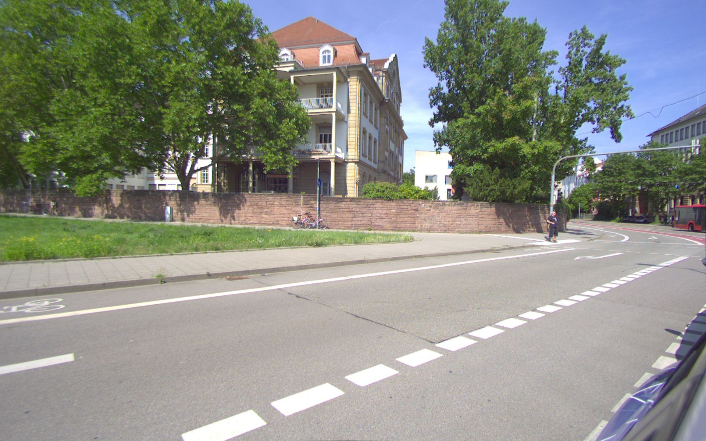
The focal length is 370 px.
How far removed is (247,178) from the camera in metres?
38.1

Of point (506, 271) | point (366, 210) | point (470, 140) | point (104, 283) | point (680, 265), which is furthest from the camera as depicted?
point (470, 140)

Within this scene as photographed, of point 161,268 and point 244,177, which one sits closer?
point 161,268

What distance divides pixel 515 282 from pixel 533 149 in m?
20.1

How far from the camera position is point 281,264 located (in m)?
9.90

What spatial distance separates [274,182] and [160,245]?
28.9 m

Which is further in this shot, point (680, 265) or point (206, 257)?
point (680, 265)

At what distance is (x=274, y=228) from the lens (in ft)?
72.5

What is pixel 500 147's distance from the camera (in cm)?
2658

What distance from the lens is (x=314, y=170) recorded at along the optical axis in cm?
3871

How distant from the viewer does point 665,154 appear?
2571 inches

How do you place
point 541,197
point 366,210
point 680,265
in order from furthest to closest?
point 541,197, point 366,210, point 680,265

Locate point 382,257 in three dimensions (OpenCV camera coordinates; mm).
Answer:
(1127, 1298, 12043)

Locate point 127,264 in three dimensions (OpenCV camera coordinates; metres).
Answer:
(-5.44, 1.14, 8.99)

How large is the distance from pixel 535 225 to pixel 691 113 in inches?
2800

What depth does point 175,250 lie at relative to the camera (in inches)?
425

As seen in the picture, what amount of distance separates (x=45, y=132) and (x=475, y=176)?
110 ft

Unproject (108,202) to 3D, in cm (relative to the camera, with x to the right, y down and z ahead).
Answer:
(-1990, -108, 3025)

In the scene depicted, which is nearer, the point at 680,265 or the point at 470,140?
the point at 680,265

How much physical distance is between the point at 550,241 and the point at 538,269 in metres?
13.8

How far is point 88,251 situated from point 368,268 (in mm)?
7395

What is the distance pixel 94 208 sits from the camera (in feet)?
101

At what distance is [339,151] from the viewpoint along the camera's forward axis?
3711 cm
